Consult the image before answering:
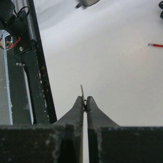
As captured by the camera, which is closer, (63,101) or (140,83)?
(140,83)

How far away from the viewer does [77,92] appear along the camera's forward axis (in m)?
0.42

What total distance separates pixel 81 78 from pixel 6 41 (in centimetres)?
34.8

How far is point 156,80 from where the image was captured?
357 millimetres

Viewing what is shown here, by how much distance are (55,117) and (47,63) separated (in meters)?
0.17

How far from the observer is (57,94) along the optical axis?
434 millimetres

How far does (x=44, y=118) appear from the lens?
421 millimetres

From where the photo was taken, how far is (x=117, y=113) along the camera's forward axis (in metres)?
0.36

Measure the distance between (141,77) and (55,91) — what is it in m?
0.25

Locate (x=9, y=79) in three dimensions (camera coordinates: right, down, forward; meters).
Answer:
(-0.246, -0.006, 0.505)

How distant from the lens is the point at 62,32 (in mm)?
502

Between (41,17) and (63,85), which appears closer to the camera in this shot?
(63,85)

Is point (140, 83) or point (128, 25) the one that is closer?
point (140, 83)

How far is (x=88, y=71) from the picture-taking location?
0.43 metres

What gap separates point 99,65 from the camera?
0.42 m

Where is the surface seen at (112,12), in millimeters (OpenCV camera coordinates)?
(98, -221, 462)

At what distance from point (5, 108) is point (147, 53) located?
0.46m
